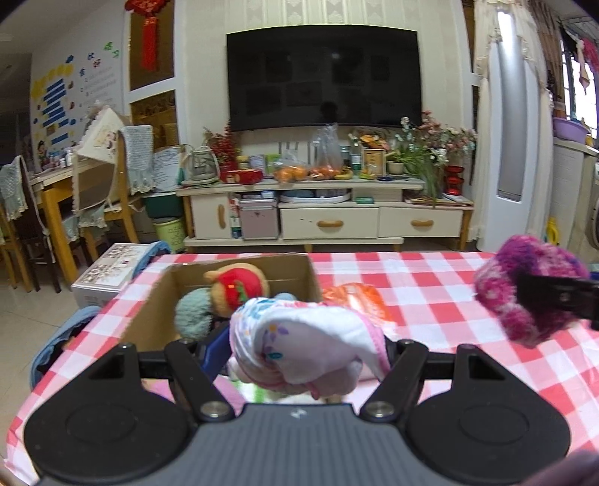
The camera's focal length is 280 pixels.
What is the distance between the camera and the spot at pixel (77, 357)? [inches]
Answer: 11.7 inches
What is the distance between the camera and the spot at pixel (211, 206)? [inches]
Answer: 54.4 inches
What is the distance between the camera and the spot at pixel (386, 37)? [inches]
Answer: 43.4 inches
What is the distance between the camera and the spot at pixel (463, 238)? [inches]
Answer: 53.4 inches
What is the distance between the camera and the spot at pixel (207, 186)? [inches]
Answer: 52.8 inches
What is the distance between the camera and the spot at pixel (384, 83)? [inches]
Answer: 48.7 inches
